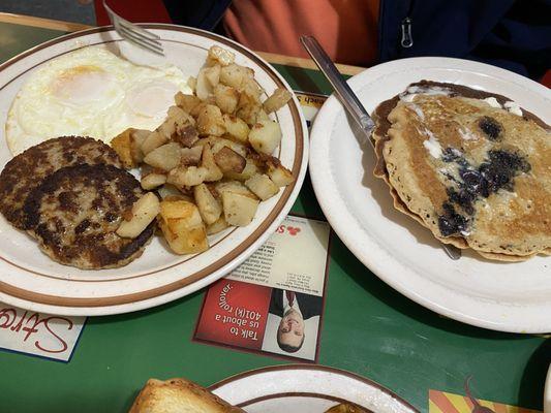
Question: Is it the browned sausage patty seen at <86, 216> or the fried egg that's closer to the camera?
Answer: The browned sausage patty is closer to the camera.

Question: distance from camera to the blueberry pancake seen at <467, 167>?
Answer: Its depth is about 505 millimetres.

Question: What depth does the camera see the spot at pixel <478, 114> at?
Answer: It's 534 millimetres away.

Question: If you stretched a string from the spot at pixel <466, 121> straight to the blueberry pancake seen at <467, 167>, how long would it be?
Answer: 45 millimetres or so.

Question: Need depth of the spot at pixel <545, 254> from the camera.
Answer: The spot at pixel <545, 254> sits about 496 millimetres away.

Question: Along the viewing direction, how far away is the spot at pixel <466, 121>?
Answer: About 528 millimetres from the camera.

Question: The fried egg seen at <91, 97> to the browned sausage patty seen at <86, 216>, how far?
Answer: Roughly 154 millimetres.

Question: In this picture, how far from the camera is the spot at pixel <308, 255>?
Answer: 520 millimetres, roughly.

